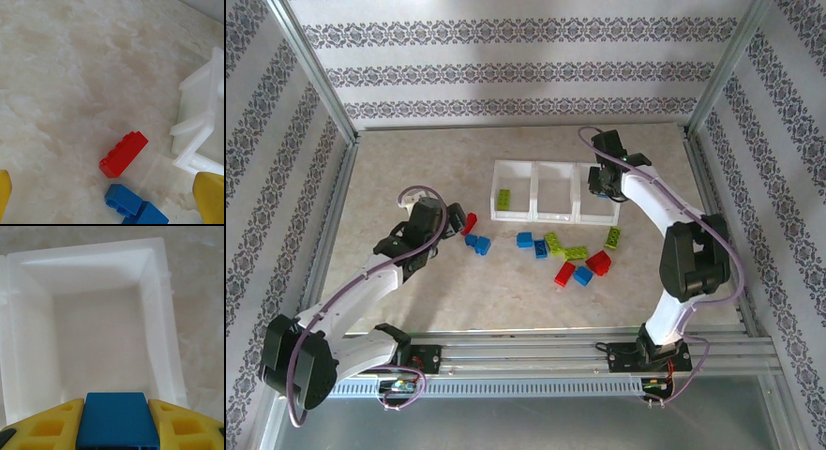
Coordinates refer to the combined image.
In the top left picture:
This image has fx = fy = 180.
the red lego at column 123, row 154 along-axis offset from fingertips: 10.8 centimeters
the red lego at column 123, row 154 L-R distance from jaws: 2.6 centimeters right
